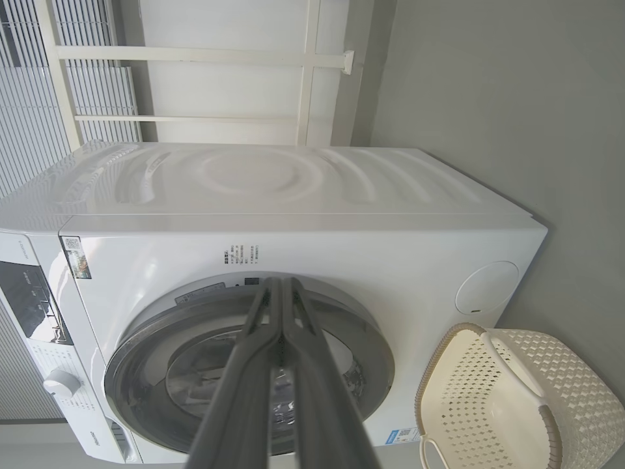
What's the as-the-crow-flies distance from the surface at 382,150 to the surface at 34,324?
About 84.7 centimetres

Estimate the distance that separates the surface at 194,387 and the washing machine door at 137,384.
About 11.5 centimetres

What depth would a depth sensor at the camera report for the washing machine door at 137,384?
About 47.3 centimetres

Distance between the surface at 148,219 and the surface at 103,305 please
About 15.1 centimetres

